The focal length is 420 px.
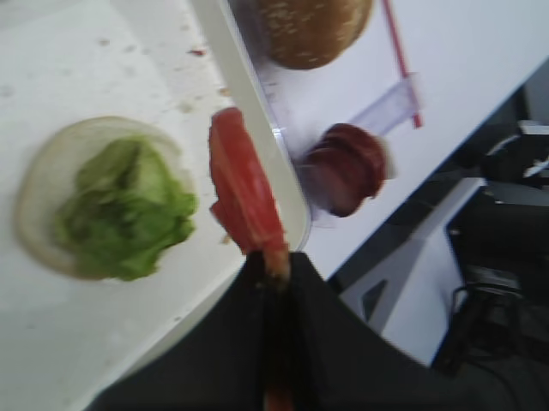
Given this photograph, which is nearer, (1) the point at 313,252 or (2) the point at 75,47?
(2) the point at 75,47

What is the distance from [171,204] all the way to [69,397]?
12.4cm

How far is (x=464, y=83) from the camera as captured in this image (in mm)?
469

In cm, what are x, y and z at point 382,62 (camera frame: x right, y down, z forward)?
(9.7, -11.3, 38.5)

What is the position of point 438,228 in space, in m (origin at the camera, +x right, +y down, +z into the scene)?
(0.163, 0.042, 0.420)

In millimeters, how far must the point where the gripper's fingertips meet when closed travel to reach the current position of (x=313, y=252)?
235

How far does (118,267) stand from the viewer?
0.22 metres

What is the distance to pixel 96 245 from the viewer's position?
21.0 cm

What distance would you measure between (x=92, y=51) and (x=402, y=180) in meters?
0.30

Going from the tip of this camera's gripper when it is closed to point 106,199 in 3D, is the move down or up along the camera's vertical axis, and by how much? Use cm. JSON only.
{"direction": "up", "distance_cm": 2.1}

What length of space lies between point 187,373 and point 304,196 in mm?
253

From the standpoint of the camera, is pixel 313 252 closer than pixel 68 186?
No

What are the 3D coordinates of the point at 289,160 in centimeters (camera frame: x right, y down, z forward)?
(1.0, -1.8, 29.8)

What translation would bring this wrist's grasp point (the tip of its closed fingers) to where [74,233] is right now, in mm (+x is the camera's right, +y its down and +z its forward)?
(-100, -5, 86)

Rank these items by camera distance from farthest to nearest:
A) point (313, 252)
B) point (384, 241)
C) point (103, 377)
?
point (384, 241), point (313, 252), point (103, 377)

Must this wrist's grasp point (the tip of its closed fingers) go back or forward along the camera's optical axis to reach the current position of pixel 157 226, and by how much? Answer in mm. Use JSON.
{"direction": "forward", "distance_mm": 107}

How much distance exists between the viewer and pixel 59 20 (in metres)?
0.22

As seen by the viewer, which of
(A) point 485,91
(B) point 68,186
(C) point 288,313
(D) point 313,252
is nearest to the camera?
(C) point 288,313

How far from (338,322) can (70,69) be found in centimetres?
21.2

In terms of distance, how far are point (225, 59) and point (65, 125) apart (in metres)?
0.10

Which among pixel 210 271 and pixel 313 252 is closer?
pixel 210 271

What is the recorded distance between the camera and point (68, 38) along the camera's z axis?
0.744 feet

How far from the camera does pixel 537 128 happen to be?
36.63 inches

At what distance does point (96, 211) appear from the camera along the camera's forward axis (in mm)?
211

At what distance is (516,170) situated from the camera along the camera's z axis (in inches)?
40.00

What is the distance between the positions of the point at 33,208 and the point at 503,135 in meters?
1.04

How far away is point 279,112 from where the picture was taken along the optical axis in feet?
1.04
